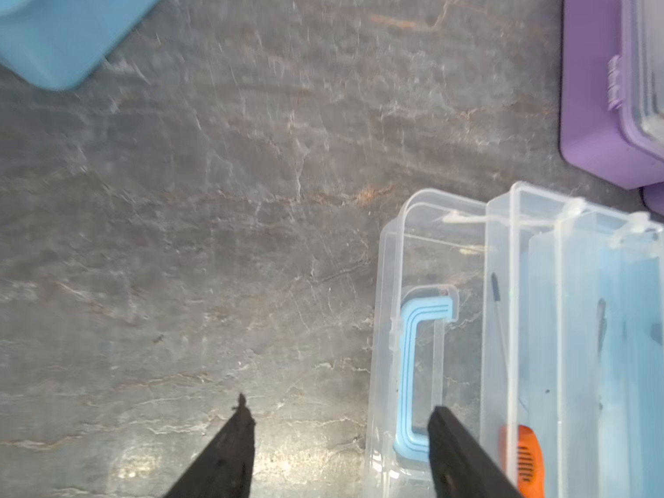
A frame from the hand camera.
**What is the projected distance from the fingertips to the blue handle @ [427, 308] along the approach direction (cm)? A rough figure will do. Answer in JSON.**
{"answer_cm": 16}

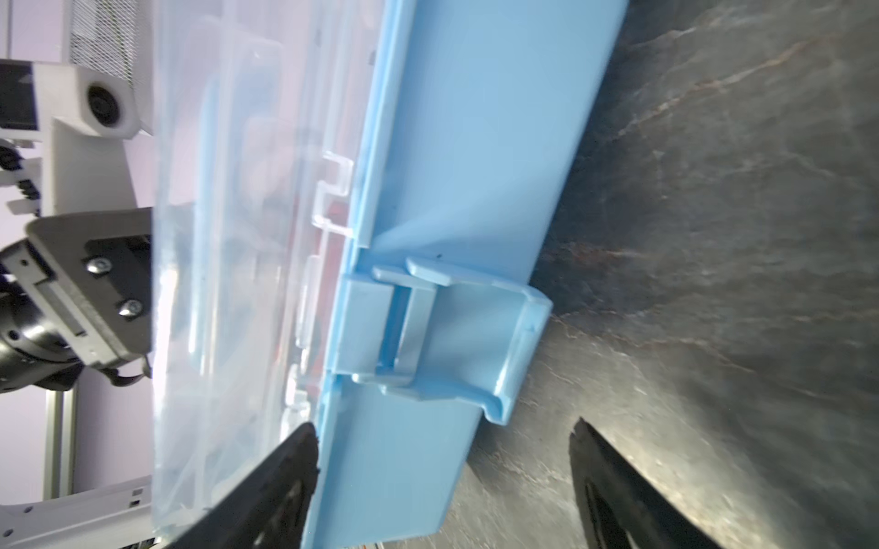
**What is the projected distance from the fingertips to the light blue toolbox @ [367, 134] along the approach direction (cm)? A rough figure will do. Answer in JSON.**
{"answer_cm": 3}

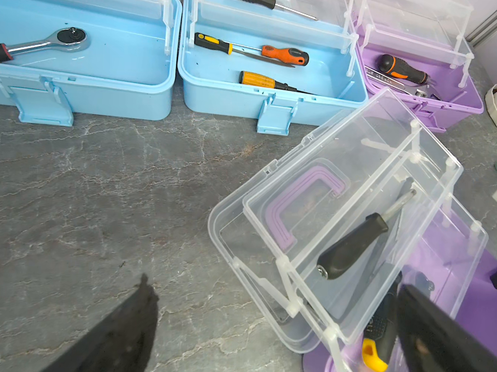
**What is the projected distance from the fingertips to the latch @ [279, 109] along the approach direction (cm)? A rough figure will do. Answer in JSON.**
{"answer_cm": 27}

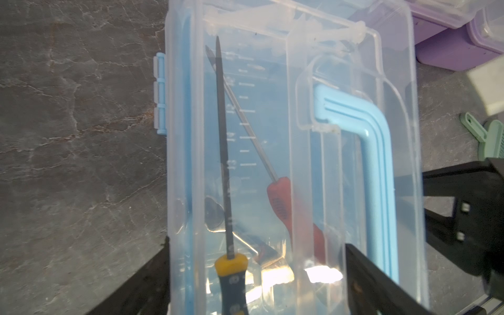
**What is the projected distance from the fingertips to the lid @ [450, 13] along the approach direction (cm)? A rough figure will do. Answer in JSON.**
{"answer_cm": 20}

